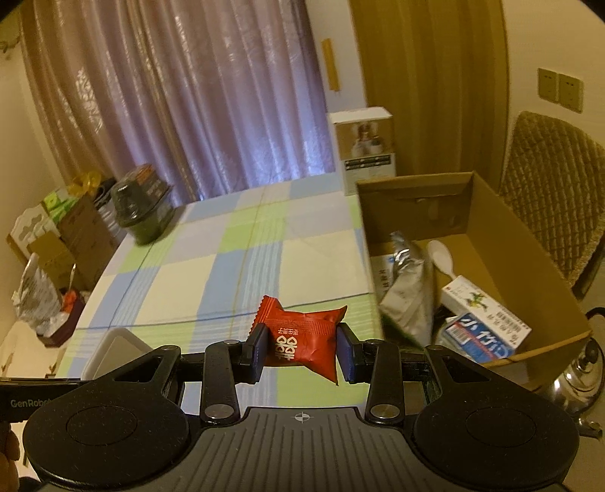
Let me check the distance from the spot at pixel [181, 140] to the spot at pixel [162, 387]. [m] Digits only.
1.652
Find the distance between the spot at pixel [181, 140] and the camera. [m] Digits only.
1.406
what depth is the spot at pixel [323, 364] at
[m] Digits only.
0.129
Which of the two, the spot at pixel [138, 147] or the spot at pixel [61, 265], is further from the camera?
spot at pixel [138, 147]
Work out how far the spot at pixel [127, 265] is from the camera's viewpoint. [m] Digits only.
0.636
